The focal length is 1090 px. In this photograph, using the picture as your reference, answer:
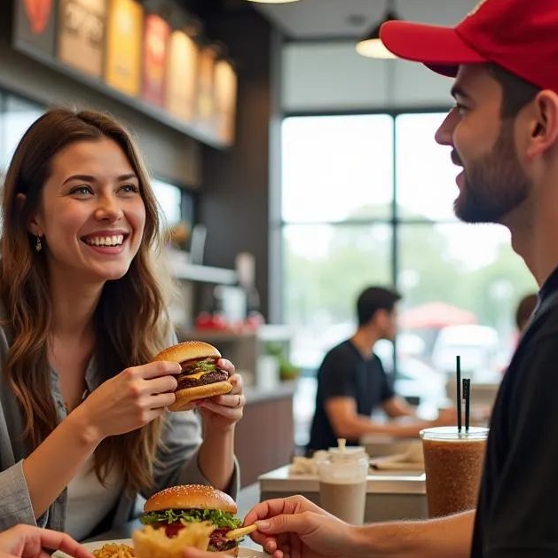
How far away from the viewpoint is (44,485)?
6.33 feet

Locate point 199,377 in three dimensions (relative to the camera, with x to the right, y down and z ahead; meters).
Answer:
(-0.17, 0.21, 2.27)

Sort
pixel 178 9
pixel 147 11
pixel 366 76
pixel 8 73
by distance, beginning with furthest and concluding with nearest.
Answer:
pixel 366 76, pixel 178 9, pixel 147 11, pixel 8 73

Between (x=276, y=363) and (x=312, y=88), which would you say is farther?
(x=312, y=88)

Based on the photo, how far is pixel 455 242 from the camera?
34.9ft

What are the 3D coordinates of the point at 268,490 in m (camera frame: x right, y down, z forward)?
(-0.03, 0.53, 2.70)

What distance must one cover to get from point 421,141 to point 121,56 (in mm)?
4453

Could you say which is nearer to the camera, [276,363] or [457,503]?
[457,503]

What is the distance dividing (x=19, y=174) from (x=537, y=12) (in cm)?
144

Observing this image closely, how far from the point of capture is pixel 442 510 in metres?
2.18

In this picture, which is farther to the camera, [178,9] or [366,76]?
[366,76]

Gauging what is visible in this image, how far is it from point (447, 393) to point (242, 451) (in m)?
2.16

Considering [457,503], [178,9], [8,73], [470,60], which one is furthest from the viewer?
[178,9]

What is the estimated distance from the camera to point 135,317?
2565 mm

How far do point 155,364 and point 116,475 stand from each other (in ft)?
1.29

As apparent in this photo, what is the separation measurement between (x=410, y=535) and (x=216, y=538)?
315 mm

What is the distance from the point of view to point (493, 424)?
134 centimetres

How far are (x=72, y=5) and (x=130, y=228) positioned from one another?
3.84 m

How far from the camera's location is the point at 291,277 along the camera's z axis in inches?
419

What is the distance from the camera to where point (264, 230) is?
909 centimetres

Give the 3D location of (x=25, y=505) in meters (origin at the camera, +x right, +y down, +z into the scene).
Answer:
(-0.44, 0.40, 1.87)

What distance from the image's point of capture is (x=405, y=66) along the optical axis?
389 inches

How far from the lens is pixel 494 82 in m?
1.46
